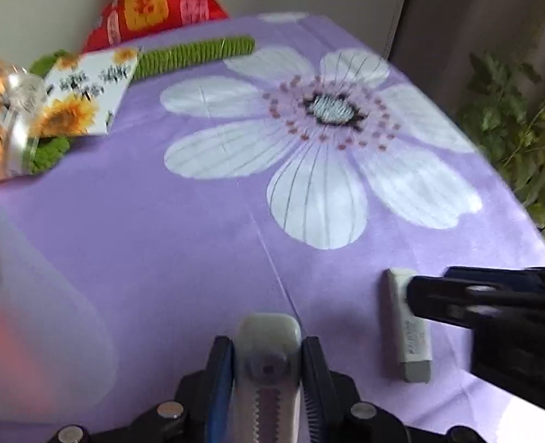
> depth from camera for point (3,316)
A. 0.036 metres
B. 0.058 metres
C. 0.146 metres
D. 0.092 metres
C. 0.146 metres
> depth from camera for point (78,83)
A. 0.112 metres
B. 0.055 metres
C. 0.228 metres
C. 0.228 metres
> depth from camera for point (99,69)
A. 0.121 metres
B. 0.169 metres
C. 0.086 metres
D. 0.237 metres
D. 0.237 metres
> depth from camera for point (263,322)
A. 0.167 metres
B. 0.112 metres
B. 0.112 metres
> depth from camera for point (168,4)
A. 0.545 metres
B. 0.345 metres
B. 0.345 metres
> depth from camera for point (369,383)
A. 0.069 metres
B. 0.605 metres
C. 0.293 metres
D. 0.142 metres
D. 0.142 metres
